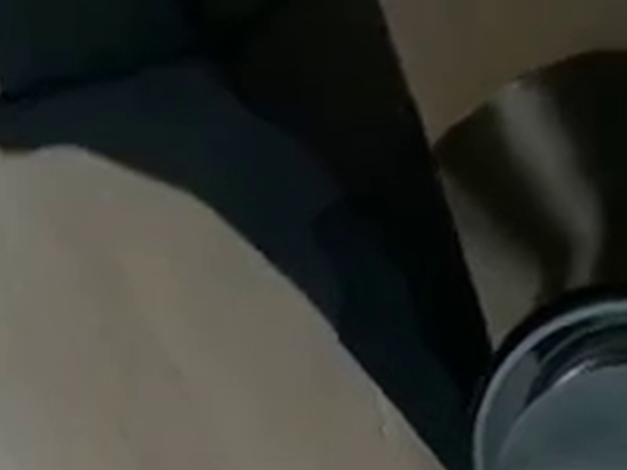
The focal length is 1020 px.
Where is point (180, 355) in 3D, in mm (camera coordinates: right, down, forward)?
(-25, 23, 200)

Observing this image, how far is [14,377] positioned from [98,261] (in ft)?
0.102

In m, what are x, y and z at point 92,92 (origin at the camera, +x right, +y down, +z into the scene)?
(-0.019, -0.012, 0.096)

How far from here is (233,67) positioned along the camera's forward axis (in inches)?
3.73

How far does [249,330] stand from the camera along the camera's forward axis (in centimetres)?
19.5

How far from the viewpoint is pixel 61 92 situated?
0.316 feet

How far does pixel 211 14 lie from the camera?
9.5 centimetres

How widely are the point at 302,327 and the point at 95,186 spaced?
0.152 ft

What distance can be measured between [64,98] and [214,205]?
1.8 cm

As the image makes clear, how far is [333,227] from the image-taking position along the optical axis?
106 mm

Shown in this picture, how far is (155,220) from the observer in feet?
0.650

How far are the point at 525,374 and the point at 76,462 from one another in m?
0.131

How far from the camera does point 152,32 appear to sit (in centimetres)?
9.2

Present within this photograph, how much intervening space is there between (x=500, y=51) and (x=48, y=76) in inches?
3.84

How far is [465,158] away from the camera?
0.563 ft

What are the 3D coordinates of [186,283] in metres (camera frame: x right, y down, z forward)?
(-0.023, 0.010, 0.198)

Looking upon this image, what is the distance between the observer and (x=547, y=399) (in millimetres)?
97

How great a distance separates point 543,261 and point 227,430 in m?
0.074
